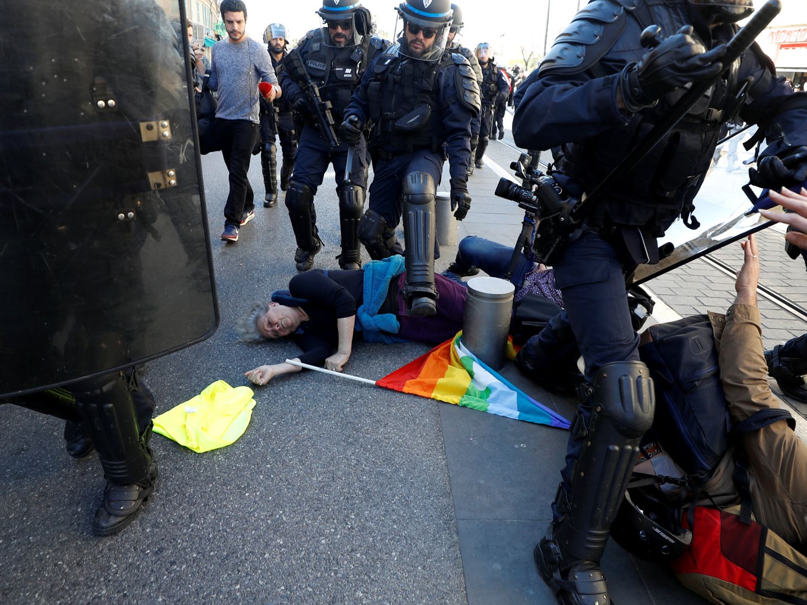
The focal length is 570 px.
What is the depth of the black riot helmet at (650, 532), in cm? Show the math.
Edges: (620, 505), (688, 546)
Physical span: about 26.4 cm
Span in the image = sqrt((688 - 620)^2 + (546 - 505)^2) = 79 px
Depth = focal length * physical span / span in the image = 570 * 26.4 / 79 = 190.5 cm
